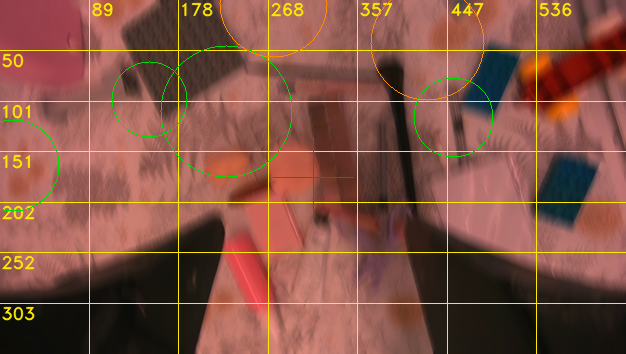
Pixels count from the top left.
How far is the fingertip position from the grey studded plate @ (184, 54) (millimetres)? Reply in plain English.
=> roughly 340 mm
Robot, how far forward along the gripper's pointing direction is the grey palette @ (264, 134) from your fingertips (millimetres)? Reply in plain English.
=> Around 199 mm to go.
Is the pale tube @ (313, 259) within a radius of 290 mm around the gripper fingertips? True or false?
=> true
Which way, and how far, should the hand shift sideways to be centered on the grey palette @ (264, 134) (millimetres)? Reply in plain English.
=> I'd say 59 mm to the left.
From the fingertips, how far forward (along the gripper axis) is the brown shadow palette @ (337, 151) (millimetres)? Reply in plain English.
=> Still 175 mm.
